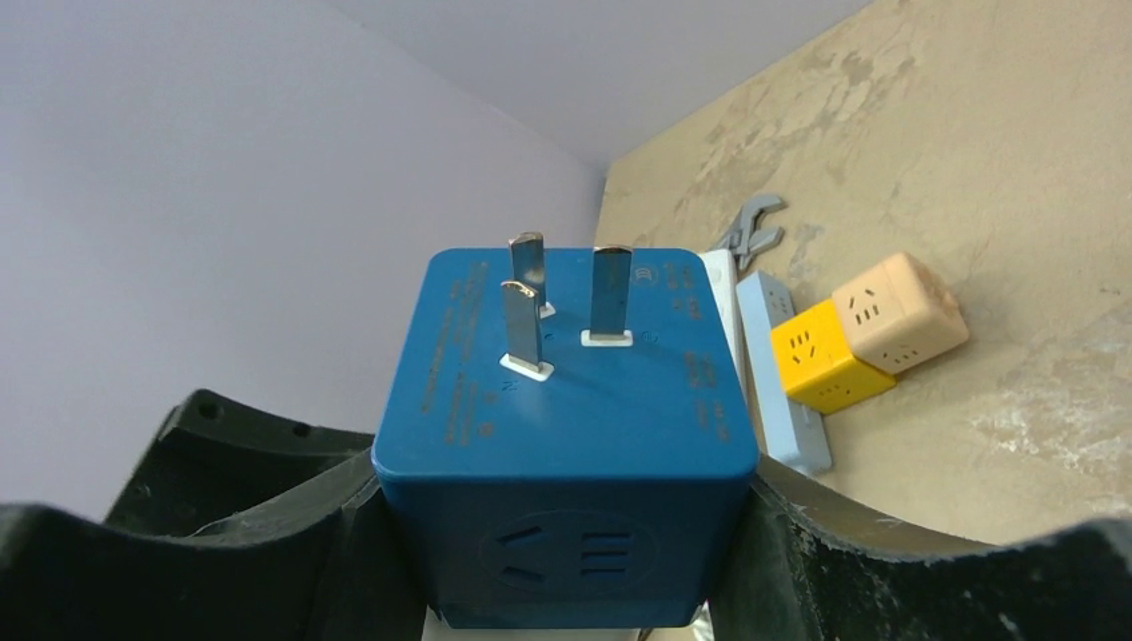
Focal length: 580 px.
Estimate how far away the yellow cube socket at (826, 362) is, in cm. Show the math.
Physical span: about 7.6 cm
Edges: (801, 314), (849, 403)
Apparent span = sqrt((849 - 801)^2 + (403 - 314)^2) = 101 px
Distance = focal length * physical span / apparent span = 580 * 7.6 / 101 = 43.6 cm
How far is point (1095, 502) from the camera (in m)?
0.31
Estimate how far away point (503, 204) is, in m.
0.80
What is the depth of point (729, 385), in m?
0.10
